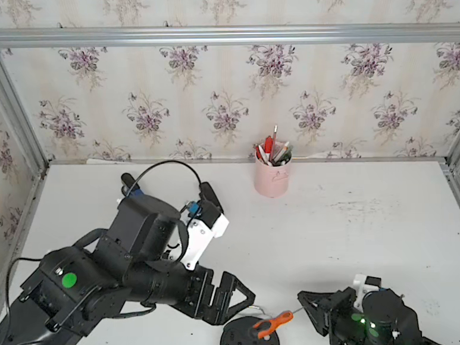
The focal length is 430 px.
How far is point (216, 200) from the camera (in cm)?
110.1
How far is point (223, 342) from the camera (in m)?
0.85
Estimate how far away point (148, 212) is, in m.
0.47
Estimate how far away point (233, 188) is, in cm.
116.8
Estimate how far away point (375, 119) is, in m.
1.19
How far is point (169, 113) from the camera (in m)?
1.16
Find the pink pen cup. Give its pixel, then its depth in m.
(272, 172), 1.085 m
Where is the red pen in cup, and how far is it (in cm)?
(269, 141), 109.6 cm
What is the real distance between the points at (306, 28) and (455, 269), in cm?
65.6
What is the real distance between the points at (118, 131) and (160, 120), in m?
0.12
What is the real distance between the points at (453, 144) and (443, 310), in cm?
52.0
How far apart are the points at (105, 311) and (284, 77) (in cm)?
80.3
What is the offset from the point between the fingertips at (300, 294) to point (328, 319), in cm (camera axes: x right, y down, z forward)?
3.1, 2.1, -9.5
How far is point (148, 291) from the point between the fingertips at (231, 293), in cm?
16.1
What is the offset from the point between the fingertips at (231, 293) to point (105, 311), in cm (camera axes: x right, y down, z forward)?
-13.0, -2.1, -18.9
